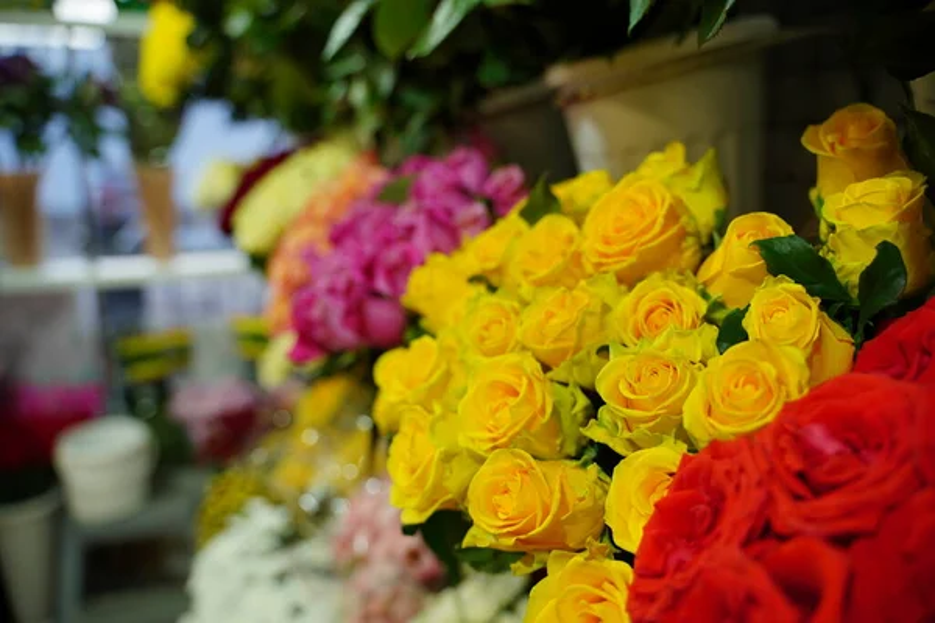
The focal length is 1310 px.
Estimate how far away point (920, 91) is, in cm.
77.6
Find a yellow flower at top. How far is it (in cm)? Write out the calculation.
Location: (878, 226)
Edge pixels: (828, 235), (923, 220)
Apparent size = √((923 − 828)² + (235 − 220)²) = 96 px
Real size ≈ 5.0 cm
Depth = focal length × real size ÷ apparent size = 1310 × 5.0 ÷ 96 = 68.2 cm
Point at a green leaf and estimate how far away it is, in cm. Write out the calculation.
Location: (803, 267)
Edge pixels: (758, 240), (850, 298)
Apparent size = √((850 − 758)² + (298 − 240)²) = 109 px
Real size ≈ 5.6 cm
Depth = focal length × real size ÷ apparent size = 1310 × 5.6 ÷ 109 = 67.3 cm
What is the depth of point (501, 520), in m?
0.682
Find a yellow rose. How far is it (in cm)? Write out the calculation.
Location: (535, 503)
Edge pixels: (468, 505), (603, 502)
Apparent size = √((603 − 468)² + (505 − 502)²) = 135 px
Real size ≈ 7.1 cm
Depth = focal length × real size ÷ apparent size = 1310 × 7.1 ÷ 135 = 68.9 cm
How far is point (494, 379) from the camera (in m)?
0.719
